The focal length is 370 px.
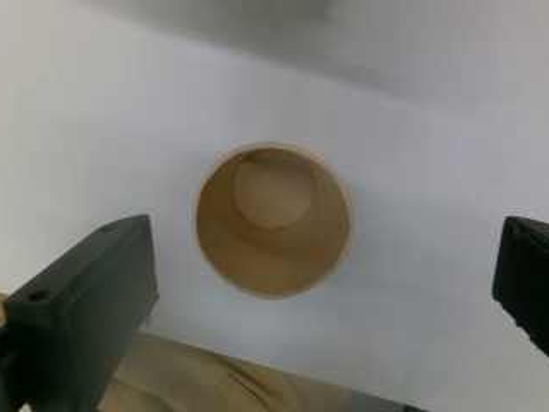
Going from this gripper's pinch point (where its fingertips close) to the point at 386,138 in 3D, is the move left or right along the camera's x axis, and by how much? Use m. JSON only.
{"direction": "right", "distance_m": 0.059}

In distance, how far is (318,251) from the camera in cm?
19.5

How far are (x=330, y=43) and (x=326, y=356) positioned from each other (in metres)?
0.219

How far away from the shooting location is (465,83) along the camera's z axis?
230 mm

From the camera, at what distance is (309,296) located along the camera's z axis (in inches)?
10.52

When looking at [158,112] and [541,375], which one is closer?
[158,112]

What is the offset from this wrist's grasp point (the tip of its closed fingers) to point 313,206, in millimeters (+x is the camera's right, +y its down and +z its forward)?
(11, -6, 125)

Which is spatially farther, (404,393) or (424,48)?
(404,393)

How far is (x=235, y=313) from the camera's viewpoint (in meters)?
0.271

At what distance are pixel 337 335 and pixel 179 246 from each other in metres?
0.132

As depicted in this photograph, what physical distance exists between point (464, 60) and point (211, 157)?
16.9cm

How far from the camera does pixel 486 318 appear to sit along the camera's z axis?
0.272m

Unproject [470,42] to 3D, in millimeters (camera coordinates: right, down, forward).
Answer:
(121, -101, 223)

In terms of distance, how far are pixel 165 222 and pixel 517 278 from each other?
0.695 ft

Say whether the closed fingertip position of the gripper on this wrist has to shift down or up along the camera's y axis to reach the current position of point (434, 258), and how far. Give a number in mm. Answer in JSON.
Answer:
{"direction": "down", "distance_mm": 31}

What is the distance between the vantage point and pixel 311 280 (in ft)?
0.582

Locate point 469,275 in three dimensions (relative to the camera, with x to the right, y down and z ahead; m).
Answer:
(0.141, 0.050, 0.263)

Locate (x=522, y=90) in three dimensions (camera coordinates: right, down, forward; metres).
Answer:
(0.158, -0.074, 0.230)

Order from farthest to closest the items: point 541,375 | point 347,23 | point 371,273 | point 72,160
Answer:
point 541,375, point 371,273, point 72,160, point 347,23

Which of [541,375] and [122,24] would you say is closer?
[122,24]

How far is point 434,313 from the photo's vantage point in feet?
0.889

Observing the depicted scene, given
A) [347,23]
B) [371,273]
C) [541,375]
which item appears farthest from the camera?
[541,375]

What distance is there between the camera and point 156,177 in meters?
0.245

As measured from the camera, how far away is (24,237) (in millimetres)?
255

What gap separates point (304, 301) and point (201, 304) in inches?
2.90

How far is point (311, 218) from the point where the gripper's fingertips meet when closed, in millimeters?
120

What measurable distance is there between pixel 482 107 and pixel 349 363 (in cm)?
20.5
